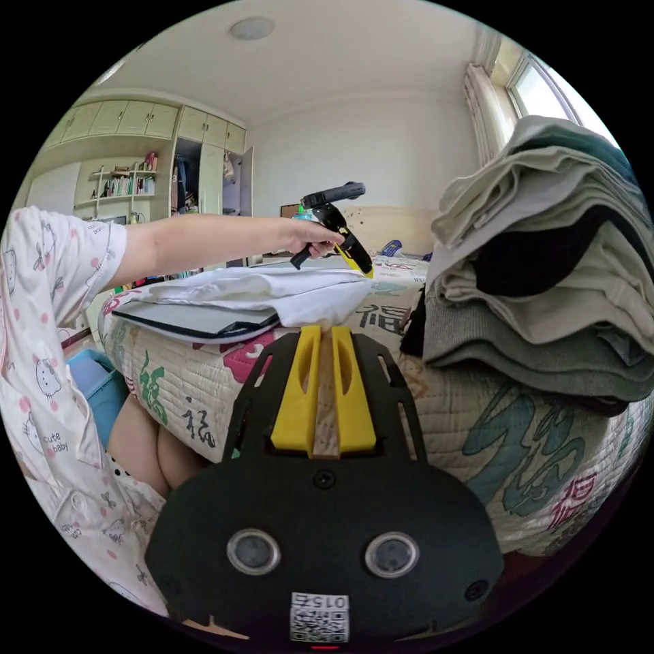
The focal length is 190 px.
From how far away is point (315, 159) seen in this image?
214.3 centimetres

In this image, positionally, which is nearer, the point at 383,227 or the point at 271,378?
the point at 271,378

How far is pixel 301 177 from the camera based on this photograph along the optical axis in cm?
232.3

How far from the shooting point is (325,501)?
0.039m

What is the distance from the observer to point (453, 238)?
11.2cm

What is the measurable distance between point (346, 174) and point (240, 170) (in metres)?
1.989

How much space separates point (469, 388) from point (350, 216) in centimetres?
271.2

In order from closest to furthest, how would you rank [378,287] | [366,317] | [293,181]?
[366,317] → [378,287] → [293,181]

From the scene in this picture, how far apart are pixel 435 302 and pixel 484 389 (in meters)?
0.093

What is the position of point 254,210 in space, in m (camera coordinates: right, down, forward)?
(-1.224, -2.037, 2.738)

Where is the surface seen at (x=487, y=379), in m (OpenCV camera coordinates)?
(0.146, 0.044, 0.135)

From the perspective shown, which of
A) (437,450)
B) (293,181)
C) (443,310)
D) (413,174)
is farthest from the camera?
(293,181)

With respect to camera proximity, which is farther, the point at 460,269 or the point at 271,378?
the point at 460,269

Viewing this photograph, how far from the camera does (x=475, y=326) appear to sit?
0.393 ft

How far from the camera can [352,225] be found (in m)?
2.321

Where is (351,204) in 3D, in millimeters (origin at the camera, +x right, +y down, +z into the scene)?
(329, -1724, 2256)

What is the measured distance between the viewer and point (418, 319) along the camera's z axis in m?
0.187

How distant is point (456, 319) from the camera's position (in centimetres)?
13.8

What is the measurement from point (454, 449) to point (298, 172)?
11.032ft

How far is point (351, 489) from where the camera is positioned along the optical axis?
42 mm

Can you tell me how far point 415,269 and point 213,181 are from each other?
126.63 inches

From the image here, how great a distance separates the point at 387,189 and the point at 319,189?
0.957 metres

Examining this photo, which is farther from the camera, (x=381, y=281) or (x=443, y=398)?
(x=381, y=281)
